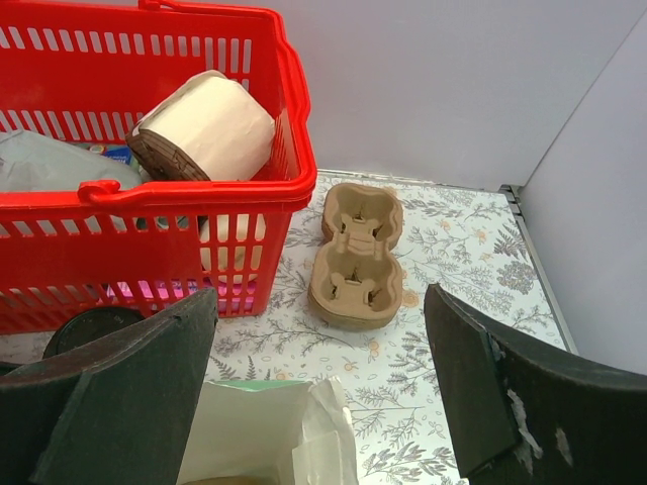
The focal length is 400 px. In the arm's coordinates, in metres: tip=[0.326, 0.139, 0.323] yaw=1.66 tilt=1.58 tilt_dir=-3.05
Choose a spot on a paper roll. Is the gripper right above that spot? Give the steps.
Paper roll: at (223, 219)
Going straight down, the gripper lands at: (288, 471)
Offset right in the picture ≈ -0.068 m
Offset up in the picture ≈ 0.140 m
Picture right, in the arm's axes = (cos(yaw), sin(yaw)) = (cos(1.66), sin(1.66)) = (-0.089, 0.996)
Picture up, in the arm's axes = (-sin(yaw), cos(yaw)) = (-0.996, -0.089)
Move = offset right × picture right + offset up × picture up = -0.068 × (-0.089, 0.996) + 0.140 × (-0.996, -0.089) = (-0.133, -0.080) m
New position = tip + move = (0.326, 0.139) + (-0.133, -0.080) = (0.193, 0.059) m
Length of the move = √((-0.133)² + (-0.080)²) = 0.155 m
Lined up (within 0.02 m)? 0.155 ≥ 0.02, so no
